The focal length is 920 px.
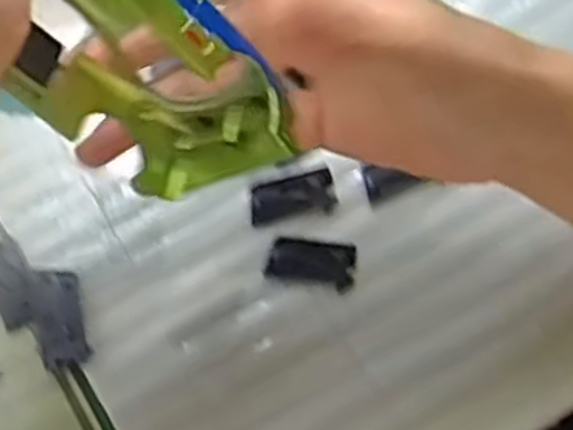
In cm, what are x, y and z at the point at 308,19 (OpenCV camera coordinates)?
(0.5, -4.4, 21.0)

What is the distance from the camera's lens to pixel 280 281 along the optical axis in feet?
1.144

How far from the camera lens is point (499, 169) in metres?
0.294

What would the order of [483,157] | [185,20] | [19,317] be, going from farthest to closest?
[19,317] → [483,157] → [185,20]

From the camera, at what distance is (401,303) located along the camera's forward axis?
351 mm

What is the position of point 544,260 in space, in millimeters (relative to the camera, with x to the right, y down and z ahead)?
(95, 17, 356)

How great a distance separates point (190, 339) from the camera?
341 mm

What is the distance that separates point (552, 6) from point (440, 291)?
126 mm

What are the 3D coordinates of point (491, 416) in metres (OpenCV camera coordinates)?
(0.074, 0.074, 0.346)

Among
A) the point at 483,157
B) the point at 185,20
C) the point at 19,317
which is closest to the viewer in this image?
the point at 185,20

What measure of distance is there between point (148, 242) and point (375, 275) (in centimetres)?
8.6

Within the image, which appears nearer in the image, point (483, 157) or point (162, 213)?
point (483, 157)

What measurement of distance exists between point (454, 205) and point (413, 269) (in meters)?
0.030

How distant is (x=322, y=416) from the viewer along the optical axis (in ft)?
1.114

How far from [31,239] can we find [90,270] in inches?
1.04

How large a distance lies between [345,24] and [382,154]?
8.8 centimetres

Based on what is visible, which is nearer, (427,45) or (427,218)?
(427,45)

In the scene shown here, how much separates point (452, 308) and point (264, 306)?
0.229ft

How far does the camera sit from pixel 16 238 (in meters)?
0.346

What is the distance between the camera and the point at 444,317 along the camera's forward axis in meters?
0.350

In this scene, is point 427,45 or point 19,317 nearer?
point 427,45

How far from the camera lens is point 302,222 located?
0.354 meters

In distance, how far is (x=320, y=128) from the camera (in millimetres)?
299
